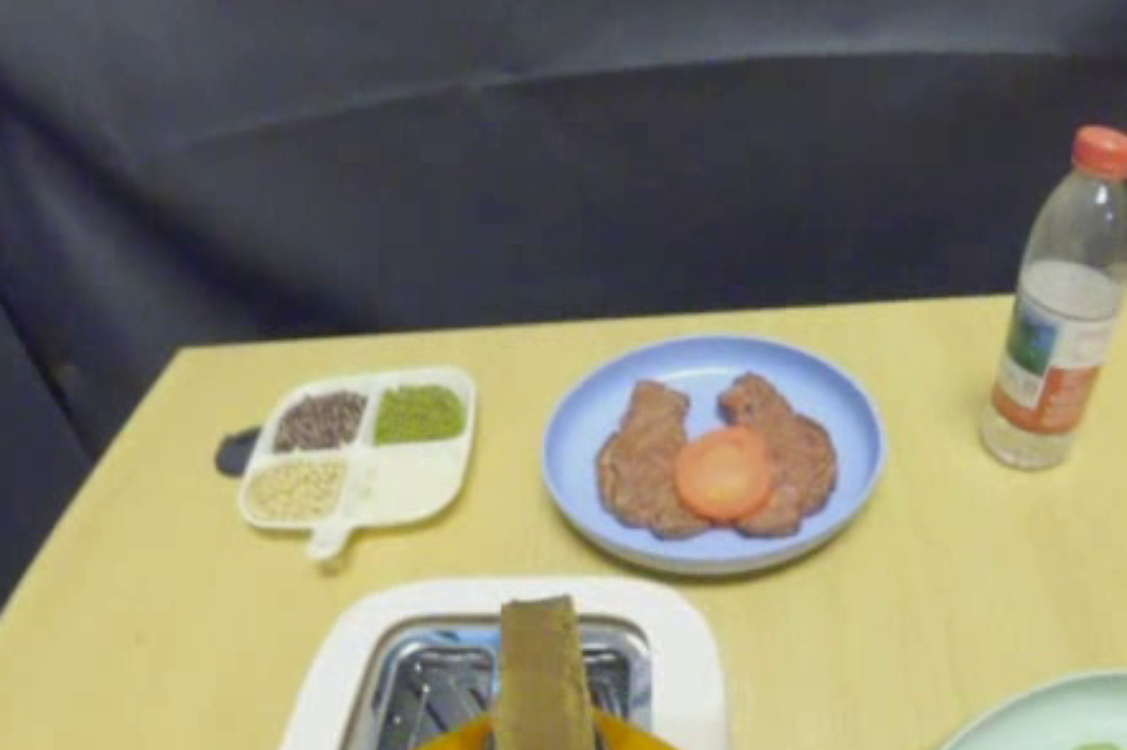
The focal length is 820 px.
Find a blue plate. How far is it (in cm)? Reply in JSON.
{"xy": [695, 362], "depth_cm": 55.9}
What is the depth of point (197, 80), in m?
0.621
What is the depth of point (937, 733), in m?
0.304
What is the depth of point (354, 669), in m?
0.215
